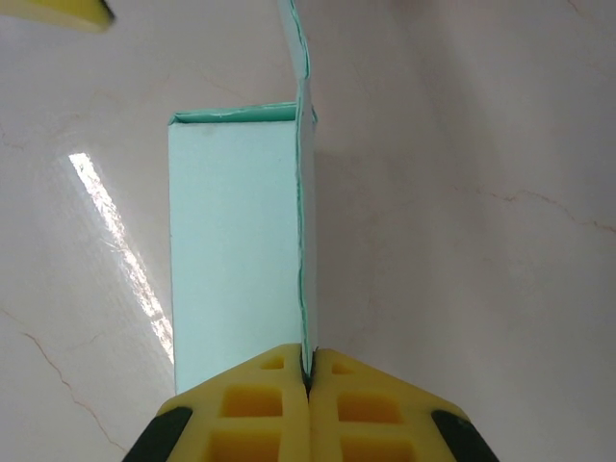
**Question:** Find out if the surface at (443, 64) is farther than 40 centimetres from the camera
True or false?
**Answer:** false

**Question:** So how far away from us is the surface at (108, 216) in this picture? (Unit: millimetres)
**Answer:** It's about 212 millimetres away.

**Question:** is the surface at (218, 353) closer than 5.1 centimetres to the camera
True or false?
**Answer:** false

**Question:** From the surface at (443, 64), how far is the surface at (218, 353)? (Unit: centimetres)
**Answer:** Best guess: 19.0 centimetres.

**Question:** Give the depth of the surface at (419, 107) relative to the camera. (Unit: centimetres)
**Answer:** 20.9 centimetres.

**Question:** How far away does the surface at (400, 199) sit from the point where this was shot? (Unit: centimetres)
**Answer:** 21.3 centimetres, roughly.

